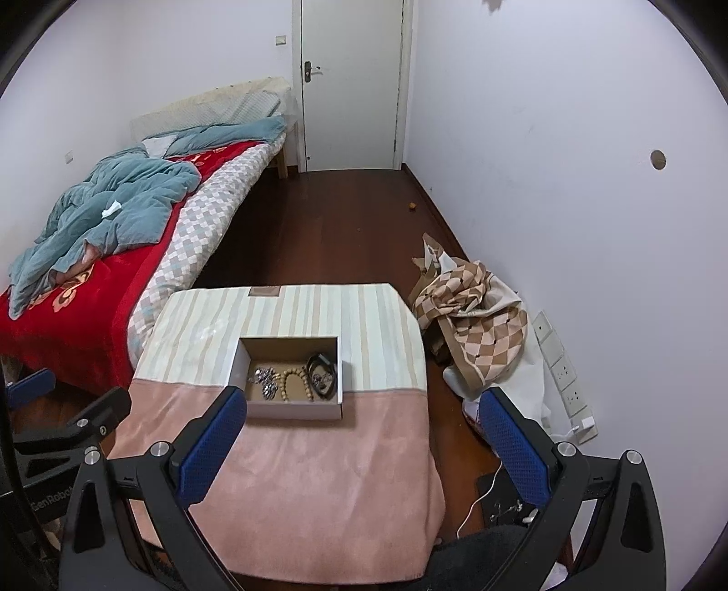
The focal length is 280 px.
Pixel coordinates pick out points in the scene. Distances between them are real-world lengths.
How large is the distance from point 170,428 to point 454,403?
0.842 meters

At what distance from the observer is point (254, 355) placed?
48.3cm

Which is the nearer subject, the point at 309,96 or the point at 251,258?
the point at 251,258

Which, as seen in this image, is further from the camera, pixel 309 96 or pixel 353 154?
pixel 353 154

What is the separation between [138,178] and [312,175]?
1.606 m

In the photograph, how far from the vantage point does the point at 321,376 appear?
0.479m

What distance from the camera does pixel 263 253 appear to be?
1445 millimetres

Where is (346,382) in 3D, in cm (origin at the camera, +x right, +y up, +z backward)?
(-2.6, -12.6, -47.5)

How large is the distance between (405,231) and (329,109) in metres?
1.304

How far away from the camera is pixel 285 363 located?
19.38 inches

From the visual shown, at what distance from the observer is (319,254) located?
1.450 m

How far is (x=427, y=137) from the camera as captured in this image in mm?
1650

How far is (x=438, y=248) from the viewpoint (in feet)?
3.591

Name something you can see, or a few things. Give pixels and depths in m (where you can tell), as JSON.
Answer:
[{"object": "chain", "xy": [266, 381]}, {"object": "box", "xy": [291, 412], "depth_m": 0.396}]

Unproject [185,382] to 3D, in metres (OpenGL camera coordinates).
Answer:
(-0.338, -0.141, -0.449)

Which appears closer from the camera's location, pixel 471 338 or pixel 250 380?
pixel 250 380

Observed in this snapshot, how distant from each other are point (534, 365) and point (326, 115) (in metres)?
2.278

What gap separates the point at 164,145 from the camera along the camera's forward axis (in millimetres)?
1531
